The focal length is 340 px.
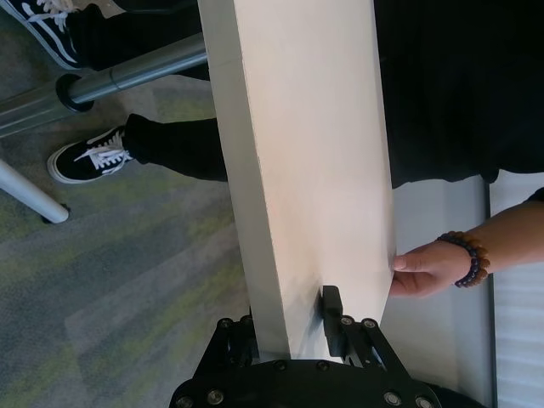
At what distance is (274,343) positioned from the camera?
0.137m

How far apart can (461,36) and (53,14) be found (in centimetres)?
82.6

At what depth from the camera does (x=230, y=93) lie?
0.122 metres

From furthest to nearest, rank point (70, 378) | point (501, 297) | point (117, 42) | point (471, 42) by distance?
point (501, 297)
point (70, 378)
point (117, 42)
point (471, 42)

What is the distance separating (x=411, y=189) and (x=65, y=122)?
3.777ft

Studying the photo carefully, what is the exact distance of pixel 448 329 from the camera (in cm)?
135.4

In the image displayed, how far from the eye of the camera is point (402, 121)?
0.523 metres

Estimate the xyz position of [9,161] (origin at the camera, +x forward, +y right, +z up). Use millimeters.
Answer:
(740, -585, 100)

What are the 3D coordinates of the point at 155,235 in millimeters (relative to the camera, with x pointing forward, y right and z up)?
(1102, -384, -96)

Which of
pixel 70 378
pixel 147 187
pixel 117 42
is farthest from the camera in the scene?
pixel 147 187

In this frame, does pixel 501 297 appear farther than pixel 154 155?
Yes

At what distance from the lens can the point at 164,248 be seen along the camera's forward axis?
1136mm

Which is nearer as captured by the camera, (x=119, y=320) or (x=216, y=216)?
(x=119, y=320)

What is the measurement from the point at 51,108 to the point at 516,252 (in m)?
0.631

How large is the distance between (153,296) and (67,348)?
0.947ft

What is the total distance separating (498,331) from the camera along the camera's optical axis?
127.4 cm

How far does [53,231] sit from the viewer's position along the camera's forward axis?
815 mm

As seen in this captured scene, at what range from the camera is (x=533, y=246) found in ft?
1.389

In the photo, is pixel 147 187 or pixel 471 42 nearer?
pixel 471 42

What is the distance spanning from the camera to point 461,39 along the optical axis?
0.438 m

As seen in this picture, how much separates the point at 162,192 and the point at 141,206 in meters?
0.105

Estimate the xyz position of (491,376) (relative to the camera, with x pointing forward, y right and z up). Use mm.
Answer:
(1329, 880, -682)

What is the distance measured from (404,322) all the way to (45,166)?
1.406 meters
